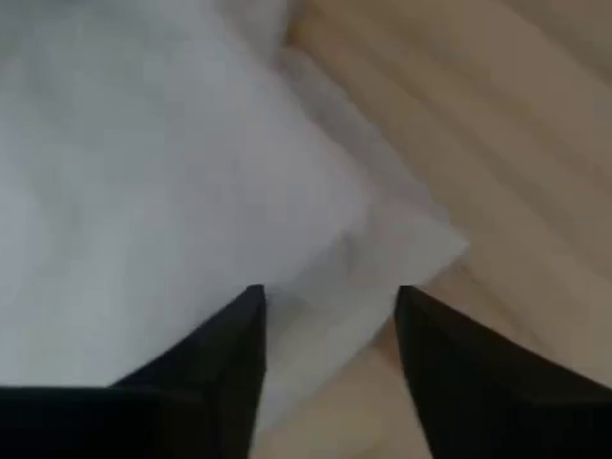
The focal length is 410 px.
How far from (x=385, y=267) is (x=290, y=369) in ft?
0.195

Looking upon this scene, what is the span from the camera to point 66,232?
218 millimetres

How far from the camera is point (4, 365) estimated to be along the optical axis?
0.223 m

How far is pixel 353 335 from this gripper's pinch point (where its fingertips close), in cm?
7.4

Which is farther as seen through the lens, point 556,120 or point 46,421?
point 556,120

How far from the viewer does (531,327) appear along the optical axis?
16.8cm

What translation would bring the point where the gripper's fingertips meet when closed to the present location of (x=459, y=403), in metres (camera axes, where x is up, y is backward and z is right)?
(-0.012, 0.034, 0.022)

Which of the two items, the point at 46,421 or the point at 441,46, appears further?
the point at 441,46

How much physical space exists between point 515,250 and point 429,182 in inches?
1.76

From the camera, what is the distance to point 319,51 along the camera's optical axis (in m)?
0.202

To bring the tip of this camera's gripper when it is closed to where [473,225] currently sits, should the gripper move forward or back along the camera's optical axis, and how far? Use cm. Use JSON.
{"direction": "forward", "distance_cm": 6.8}

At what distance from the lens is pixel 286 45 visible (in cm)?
20.6

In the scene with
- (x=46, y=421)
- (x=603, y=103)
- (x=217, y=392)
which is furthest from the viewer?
(x=603, y=103)

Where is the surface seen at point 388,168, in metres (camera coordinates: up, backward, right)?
(0.027, -0.185, 0.036)

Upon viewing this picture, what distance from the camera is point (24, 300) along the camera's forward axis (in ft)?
0.733

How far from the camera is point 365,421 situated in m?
0.178

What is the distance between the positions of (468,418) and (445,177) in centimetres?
12.7

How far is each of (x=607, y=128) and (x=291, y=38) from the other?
0.144 meters

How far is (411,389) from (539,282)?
0.334ft

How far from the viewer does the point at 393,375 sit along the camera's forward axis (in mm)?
178

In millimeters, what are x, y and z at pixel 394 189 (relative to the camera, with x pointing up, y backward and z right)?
(17, -179, 38)

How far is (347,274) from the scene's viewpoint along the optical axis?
0.560 ft

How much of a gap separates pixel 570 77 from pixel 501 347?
0.498 ft

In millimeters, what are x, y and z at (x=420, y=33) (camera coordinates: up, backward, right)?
(90, -192, 52)

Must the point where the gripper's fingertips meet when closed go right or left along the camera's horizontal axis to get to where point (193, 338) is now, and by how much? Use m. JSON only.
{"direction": "left", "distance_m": 0.027}

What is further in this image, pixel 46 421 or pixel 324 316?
pixel 324 316

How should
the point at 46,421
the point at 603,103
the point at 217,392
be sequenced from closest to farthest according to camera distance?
the point at 46,421 → the point at 217,392 → the point at 603,103
